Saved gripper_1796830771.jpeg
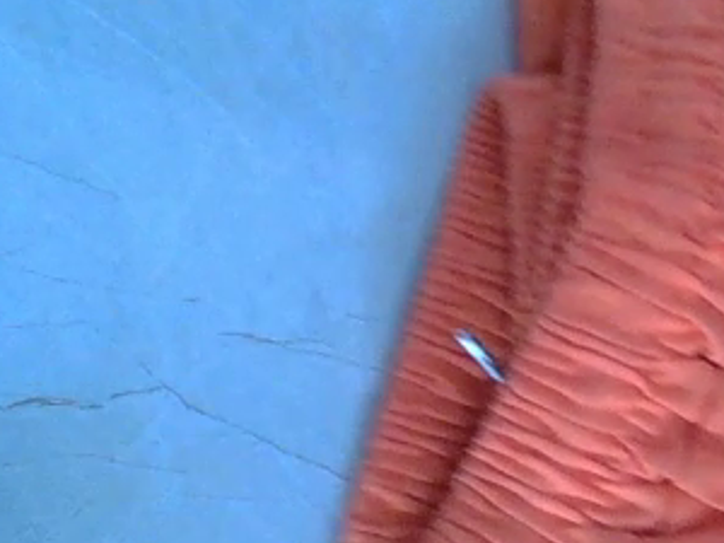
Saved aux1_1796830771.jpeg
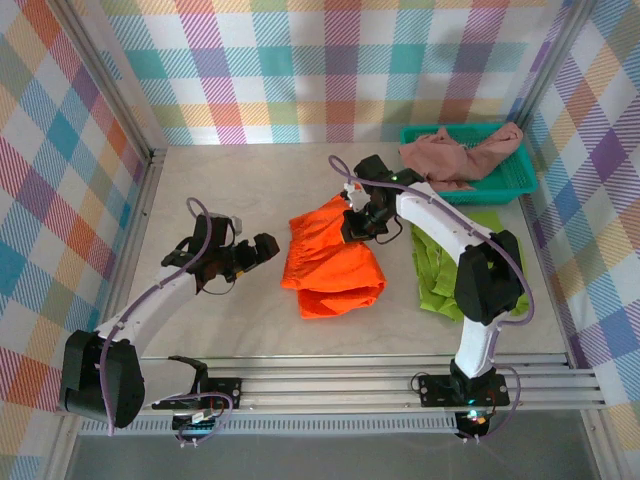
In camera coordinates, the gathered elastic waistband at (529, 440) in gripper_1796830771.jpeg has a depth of 18.6 cm.
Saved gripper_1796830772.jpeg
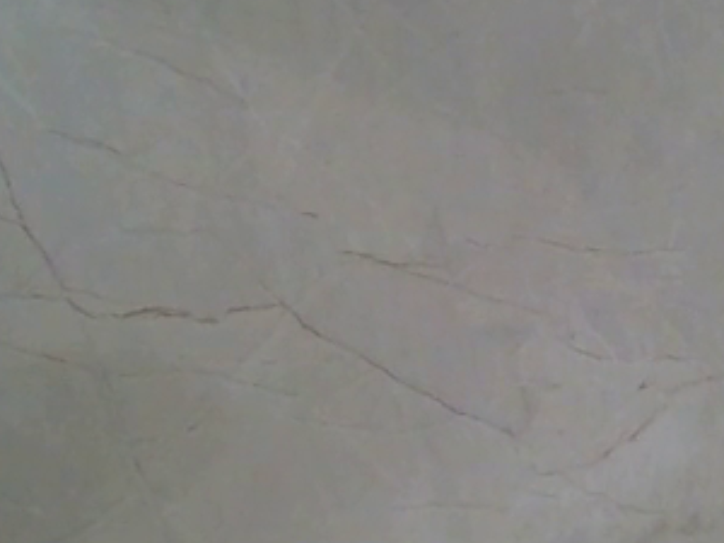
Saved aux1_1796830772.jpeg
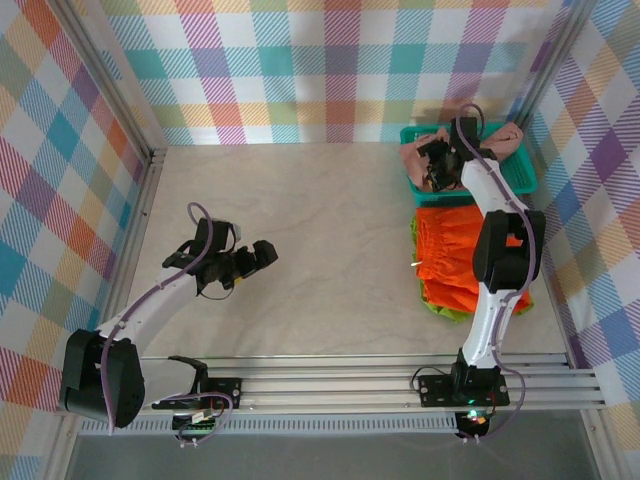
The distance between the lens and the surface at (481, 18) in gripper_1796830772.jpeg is 19.4 cm.
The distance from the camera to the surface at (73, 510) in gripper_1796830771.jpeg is 17.7 cm.
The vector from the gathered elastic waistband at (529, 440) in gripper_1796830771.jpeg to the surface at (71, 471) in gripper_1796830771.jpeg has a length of 8.6 cm.
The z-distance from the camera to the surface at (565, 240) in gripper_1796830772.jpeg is 20.5 cm.
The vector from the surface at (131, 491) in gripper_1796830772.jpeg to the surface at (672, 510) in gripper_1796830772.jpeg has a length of 13.0 cm.
